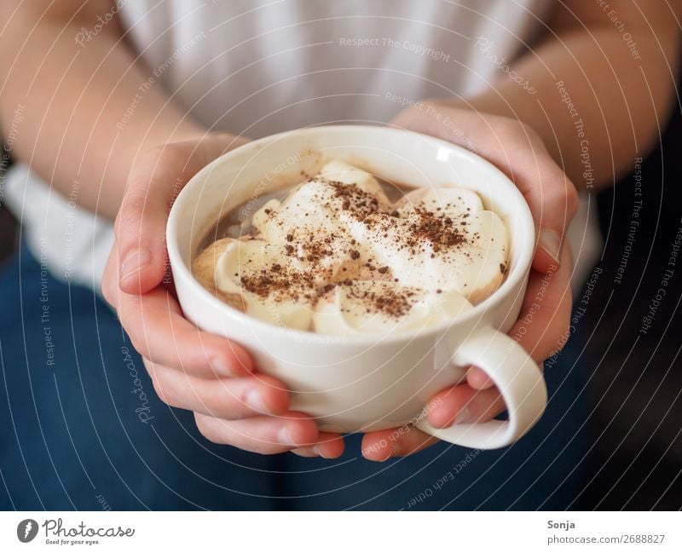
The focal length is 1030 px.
> Determine the physical width of the white cup at (x=369, y=360).
approximately 13.0 cm
